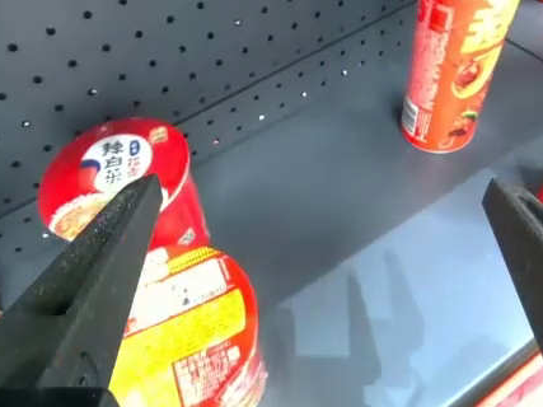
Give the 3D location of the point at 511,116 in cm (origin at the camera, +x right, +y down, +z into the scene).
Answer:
(22.8, -8.2, 39.0)

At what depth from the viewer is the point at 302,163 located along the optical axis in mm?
393

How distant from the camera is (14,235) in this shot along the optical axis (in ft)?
1.165

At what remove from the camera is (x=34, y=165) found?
0.326 metres

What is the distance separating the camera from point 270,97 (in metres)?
0.400

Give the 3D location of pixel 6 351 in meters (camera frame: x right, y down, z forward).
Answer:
(-0.043, 0.024, 0.069)

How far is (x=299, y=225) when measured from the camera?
1.161ft

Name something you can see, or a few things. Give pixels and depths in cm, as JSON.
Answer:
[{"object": "back cup", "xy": [118, 171], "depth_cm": 27.5}]

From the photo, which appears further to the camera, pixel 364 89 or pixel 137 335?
pixel 364 89

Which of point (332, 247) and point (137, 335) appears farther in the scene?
point (332, 247)

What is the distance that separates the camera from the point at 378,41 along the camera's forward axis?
0.432 metres

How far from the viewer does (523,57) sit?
428 mm

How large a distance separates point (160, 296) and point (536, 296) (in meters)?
0.169

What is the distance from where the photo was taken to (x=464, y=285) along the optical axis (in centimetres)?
30.2

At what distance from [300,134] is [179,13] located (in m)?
0.159

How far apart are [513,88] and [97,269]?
44.4 centimetres

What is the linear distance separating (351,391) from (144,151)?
0.683 feet

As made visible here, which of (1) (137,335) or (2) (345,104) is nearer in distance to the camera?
(1) (137,335)
